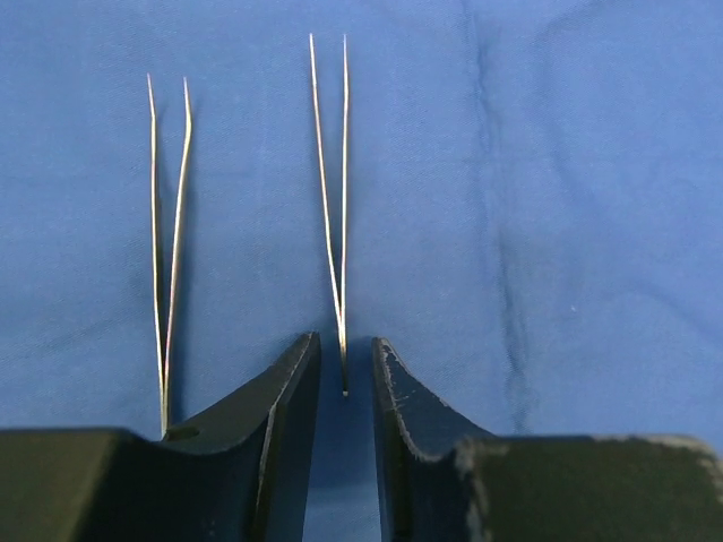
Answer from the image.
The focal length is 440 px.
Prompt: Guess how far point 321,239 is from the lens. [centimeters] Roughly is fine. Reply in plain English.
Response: Somewhere near 15 centimeters.

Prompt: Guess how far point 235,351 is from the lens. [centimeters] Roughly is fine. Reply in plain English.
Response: Somewhere near 15 centimeters.

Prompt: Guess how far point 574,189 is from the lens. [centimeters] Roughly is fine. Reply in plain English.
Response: Somewhere near 16 centimeters.

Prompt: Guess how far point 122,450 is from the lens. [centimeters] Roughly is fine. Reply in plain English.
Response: Somewhere near 4 centimeters.

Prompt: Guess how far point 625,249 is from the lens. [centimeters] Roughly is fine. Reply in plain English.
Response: Somewhere near 16 centimeters.

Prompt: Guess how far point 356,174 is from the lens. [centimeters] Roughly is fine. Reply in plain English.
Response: Somewhere near 15 centimeters.

